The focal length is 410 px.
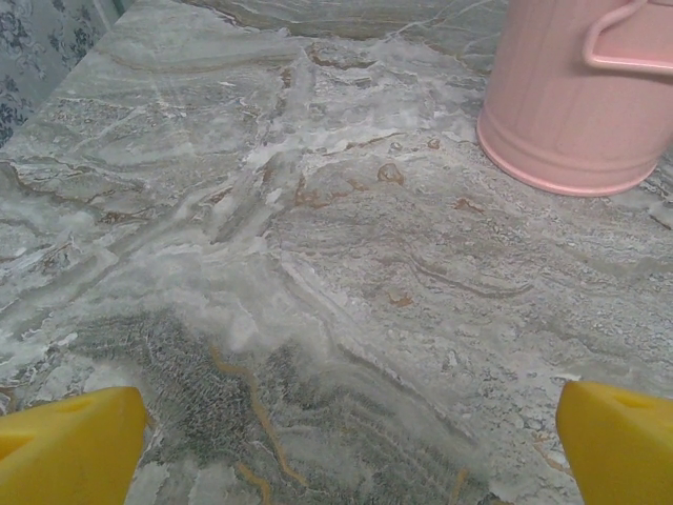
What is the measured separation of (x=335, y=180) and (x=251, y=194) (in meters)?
0.04

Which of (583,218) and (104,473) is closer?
(104,473)

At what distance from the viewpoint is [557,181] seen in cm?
19.8

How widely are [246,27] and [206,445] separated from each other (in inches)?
12.04

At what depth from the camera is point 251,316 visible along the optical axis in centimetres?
17.1

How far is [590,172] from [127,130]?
25.8 cm

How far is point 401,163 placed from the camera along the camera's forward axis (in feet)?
0.72

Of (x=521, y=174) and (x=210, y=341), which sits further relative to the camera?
(x=521, y=174)

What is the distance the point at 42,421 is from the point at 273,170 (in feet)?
0.55

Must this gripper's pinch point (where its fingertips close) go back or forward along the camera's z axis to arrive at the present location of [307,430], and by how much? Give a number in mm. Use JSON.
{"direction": "forward", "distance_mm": 50}

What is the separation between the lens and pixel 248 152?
233 mm

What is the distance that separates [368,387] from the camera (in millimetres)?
151

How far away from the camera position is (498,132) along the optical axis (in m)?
0.20

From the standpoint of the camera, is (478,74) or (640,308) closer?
(640,308)

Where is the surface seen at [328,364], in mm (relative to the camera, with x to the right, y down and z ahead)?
(-5, 42, 157)

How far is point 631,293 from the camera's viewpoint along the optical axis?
6.59 inches

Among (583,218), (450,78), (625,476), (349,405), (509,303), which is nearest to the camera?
(625,476)

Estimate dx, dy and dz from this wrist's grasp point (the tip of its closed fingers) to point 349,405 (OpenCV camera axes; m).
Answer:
(0.002, 0.020, 0.055)

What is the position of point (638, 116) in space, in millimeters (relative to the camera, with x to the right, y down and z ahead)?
(122, -56, 167)

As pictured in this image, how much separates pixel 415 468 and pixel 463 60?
0.25 meters

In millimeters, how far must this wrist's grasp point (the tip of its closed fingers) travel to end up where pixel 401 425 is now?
59

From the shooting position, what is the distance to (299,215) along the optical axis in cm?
20.2

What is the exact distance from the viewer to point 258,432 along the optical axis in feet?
0.47

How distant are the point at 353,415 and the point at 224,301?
72mm

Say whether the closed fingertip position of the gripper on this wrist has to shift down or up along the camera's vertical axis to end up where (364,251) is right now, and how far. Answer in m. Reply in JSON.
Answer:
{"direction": "up", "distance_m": 0.036}

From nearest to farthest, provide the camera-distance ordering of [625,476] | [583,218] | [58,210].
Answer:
[625,476], [583,218], [58,210]

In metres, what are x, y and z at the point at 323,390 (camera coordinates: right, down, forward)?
(-0.007, 0.050, 0.151)
